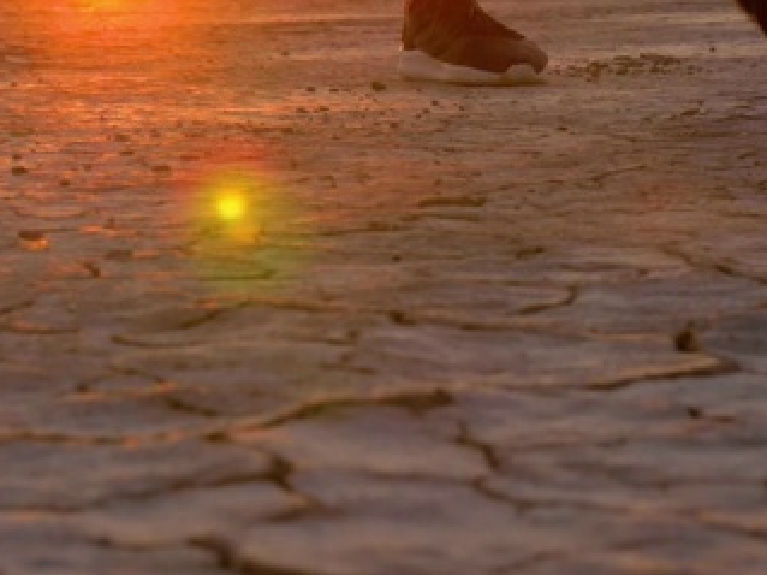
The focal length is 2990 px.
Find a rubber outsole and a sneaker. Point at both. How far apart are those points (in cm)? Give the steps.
Rubber outsole: at (462, 73), depth ≈ 446.7 cm
Sneaker: at (462, 39), depth ≈ 445.1 cm
Gap in the image plane ≈ 5.0 cm
Depth gap = 446.7 − 445.1 = 1.6 cm
Total distance = √(gap in the image plane² + depth gap²) = √(5.0² + 1.6²) = 5.2 cm
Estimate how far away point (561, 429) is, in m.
2.53
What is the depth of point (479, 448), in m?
2.50
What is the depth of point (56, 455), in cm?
248.5
